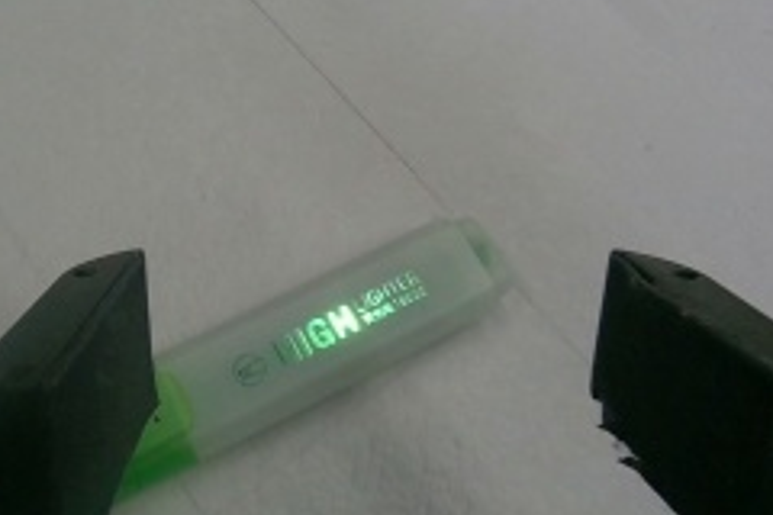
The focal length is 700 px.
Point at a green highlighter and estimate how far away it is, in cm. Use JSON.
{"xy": [339, 333], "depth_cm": 15.1}
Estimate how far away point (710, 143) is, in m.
0.197
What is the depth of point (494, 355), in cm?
16.7
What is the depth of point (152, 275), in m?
0.168
